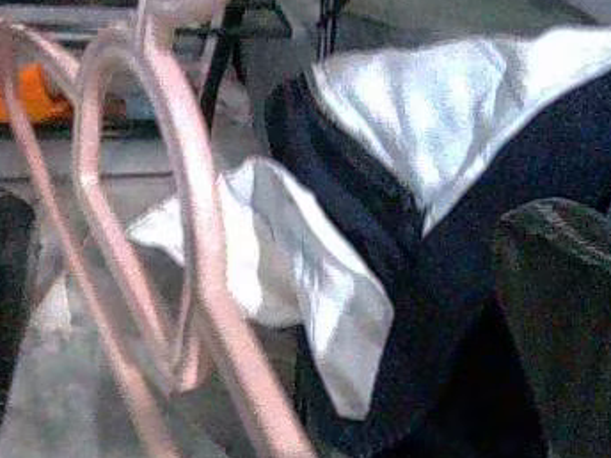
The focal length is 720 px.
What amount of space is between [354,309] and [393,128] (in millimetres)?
77

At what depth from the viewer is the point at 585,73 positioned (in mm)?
228

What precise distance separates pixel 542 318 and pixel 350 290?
0.679 feet

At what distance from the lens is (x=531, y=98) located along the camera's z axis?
23.8 centimetres

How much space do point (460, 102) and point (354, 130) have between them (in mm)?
47

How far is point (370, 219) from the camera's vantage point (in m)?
0.291

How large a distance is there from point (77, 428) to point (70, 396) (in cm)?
4.8

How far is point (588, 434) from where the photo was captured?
87 mm

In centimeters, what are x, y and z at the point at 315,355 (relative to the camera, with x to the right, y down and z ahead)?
(0.4, 5.6, 32.5)

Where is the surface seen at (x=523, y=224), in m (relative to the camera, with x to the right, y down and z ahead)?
(0.028, -0.001, 0.098)

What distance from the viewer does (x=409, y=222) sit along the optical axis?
0.892 feet

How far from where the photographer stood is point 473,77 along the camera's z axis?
0.260 meters

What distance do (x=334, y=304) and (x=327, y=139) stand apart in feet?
0.229

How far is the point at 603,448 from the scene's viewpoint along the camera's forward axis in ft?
0.277

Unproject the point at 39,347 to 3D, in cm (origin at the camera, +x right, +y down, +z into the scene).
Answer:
(-36.0, 16.2, 94.7)

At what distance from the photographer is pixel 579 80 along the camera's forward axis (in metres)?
0.226

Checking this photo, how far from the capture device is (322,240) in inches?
11.89

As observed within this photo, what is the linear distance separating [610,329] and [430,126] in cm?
19.5
